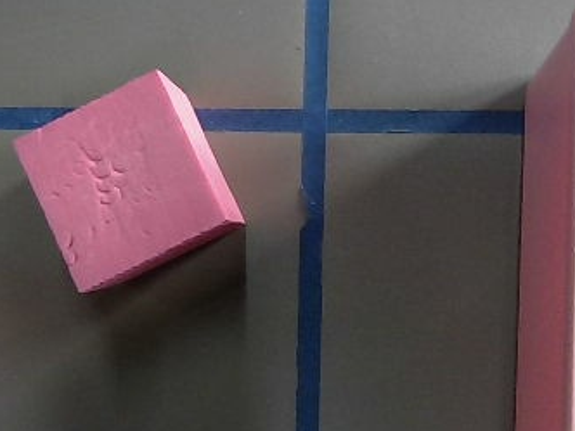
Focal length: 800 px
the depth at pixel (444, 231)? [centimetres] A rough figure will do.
Around 34 cm.

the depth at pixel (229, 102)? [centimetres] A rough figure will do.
Around 34 cm.

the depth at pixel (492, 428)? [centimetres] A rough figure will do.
Around 33 cm.

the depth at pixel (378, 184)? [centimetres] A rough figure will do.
Around 34 cm.

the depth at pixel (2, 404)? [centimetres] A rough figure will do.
Around 34 cm.

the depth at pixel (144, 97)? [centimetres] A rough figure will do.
Around 29 cm.

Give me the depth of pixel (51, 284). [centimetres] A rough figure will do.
Its depth is about 34 cm.

